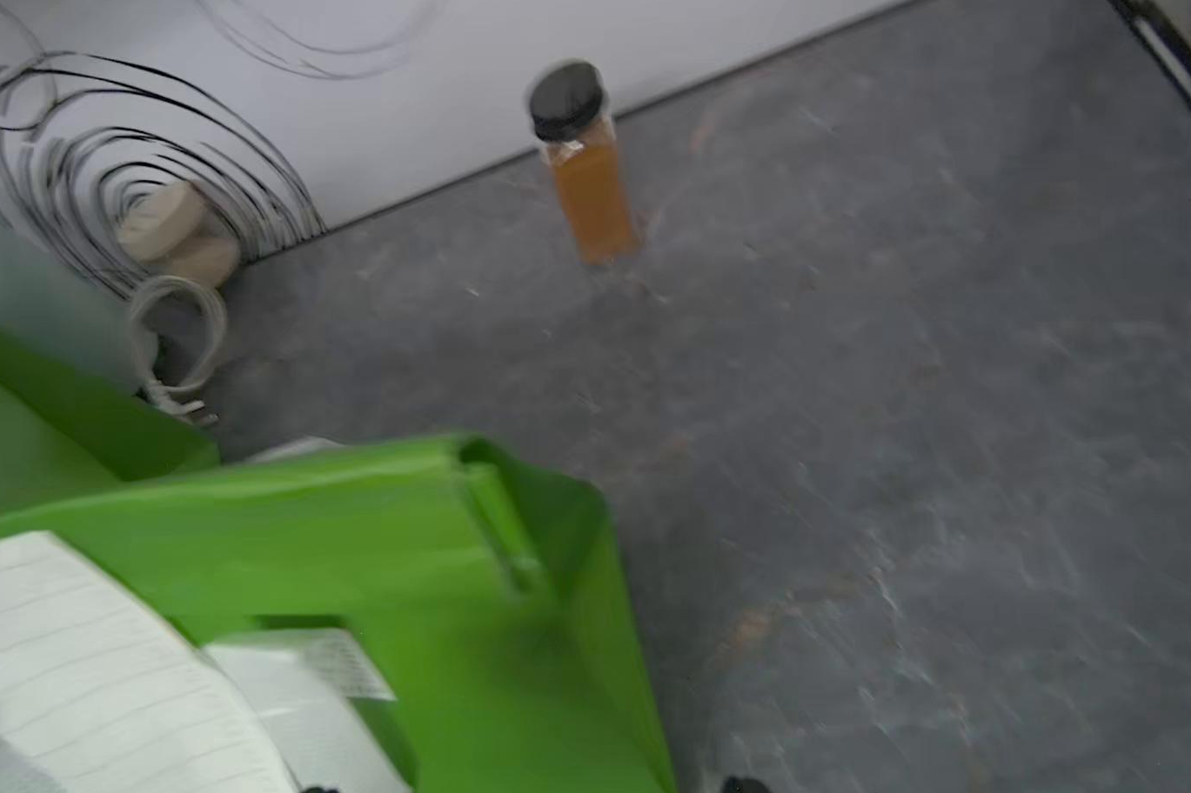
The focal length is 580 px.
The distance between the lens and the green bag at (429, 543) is 111 millimeters.
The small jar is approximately 39 millimeters in width.
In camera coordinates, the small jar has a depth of 316 millimeters.
